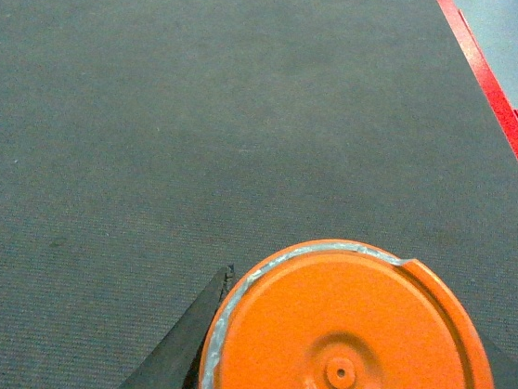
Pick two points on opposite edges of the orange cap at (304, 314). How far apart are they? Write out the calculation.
True size: about 4.5 cm
Opposite edges: (215, 314), (467, 314)
Size in the image = 467 - 215 = 252 px
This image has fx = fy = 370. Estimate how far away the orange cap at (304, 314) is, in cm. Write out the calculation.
Distance = focal length * true size / size in the image = 370 * 4.5 / 252 = 6.6 cm
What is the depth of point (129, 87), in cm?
39.1
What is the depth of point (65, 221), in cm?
27.5
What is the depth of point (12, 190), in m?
0.290
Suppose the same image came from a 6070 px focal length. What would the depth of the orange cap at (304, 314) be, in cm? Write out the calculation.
Distance = focal length * true size / size in the image = 6070 * 4.5 / 252 = 108.4 cm
